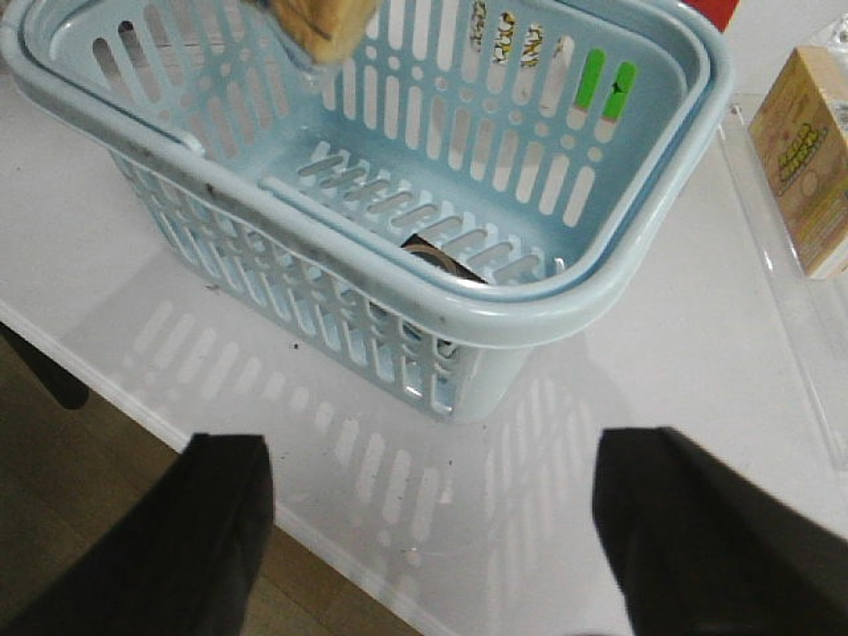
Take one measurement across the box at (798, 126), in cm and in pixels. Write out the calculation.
True span ≈ 15.7 cm
Edge pixels: (798, 48), (798, 259)
Span in pixels = 259 - 48 = 211 px
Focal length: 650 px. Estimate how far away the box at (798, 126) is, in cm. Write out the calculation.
Depth = focal length * true span / span in pixels = 650 * 15.7 / 211 = 48.4 cm
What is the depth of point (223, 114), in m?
0.451
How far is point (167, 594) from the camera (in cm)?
7.2
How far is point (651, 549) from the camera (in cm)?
8.5
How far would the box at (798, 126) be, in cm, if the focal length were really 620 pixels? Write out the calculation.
Depth = focal length * true span / span in pixels = 620 * 15.7 / 211 = 46.1 cm
